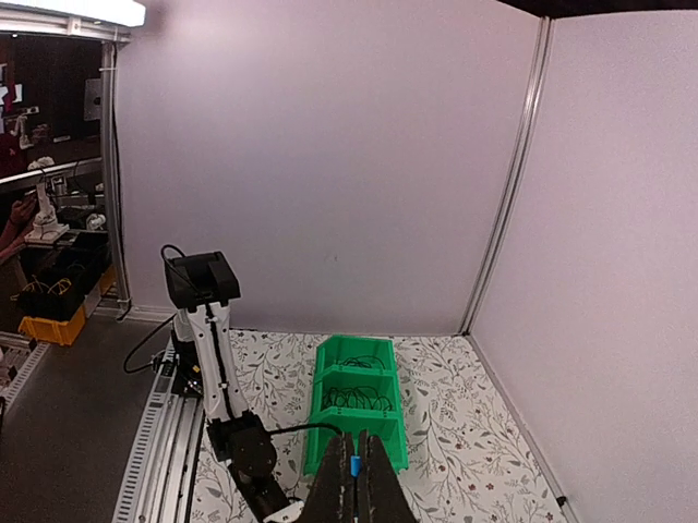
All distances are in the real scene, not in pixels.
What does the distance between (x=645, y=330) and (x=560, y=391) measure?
25.7cm

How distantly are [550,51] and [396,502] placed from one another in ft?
3.33

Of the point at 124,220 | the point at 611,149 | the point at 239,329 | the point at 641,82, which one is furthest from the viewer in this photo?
the point at 239,329

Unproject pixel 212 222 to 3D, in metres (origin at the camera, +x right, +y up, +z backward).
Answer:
(-0.343, 0.090, -0.878)

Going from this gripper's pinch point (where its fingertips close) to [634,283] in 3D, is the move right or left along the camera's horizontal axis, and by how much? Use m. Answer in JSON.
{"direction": "right", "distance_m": 0.501}

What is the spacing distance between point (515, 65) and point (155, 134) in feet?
2.92

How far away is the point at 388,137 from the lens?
0.84m

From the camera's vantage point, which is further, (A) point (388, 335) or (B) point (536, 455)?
(A) point (388, 335)

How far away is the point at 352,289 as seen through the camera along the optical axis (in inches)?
40.10

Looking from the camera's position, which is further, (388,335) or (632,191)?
(388,335)

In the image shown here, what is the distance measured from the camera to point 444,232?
3.204 ft

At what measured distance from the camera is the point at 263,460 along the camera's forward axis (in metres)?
0.41

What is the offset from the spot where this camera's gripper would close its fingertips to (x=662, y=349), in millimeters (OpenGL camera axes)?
(508, -95, -353)

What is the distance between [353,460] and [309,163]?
2.687 feet

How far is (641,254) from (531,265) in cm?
33.4

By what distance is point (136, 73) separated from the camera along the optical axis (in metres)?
0.68

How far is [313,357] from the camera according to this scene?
0.91m

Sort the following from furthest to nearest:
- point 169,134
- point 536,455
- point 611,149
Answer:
point 169,134 → point 536,455 → point 611,149

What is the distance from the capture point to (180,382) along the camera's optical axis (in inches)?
28.93

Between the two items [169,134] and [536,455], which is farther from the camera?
[169,134]

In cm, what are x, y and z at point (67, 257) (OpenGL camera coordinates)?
(-81.0, 0.4, -85.0)

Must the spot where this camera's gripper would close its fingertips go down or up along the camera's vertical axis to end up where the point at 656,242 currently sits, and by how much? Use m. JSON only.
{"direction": "up", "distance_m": 0.080}

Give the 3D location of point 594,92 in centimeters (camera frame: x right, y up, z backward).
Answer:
(51.3, 35.1, -61.0)

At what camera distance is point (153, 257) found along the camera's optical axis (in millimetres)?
896

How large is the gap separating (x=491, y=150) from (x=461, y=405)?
641mm

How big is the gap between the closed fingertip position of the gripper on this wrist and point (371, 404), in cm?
73.8

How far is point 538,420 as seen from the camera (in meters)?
0.74
